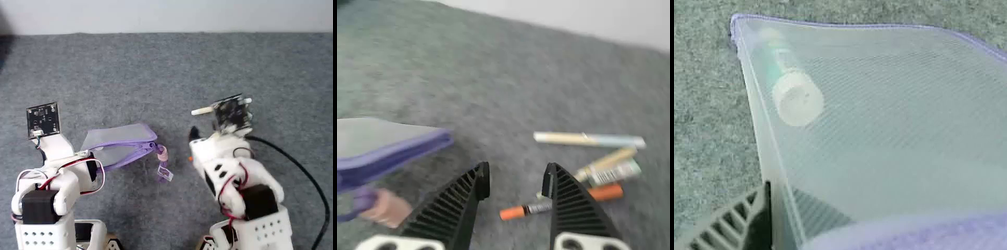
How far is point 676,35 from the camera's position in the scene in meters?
0.263

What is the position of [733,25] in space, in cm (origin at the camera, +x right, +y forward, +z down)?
(-6.0, 27.1, -5.6)

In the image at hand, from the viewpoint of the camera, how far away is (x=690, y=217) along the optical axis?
246 mm

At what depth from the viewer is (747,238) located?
4.34 inches

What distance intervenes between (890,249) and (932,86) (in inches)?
6.28

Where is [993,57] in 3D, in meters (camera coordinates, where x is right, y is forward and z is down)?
(0.091, 0.295, -0.040)

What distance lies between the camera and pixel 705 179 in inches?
9.92

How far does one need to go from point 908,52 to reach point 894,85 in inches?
1.49

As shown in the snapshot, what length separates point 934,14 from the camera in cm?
29.8

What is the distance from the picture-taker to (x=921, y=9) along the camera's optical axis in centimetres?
29.7

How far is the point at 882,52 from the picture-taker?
10.09 inches

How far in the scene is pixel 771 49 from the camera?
257 millimetres

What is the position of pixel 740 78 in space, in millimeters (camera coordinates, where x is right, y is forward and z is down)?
(-55, 266, -25)

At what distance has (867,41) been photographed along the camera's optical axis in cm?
27.3
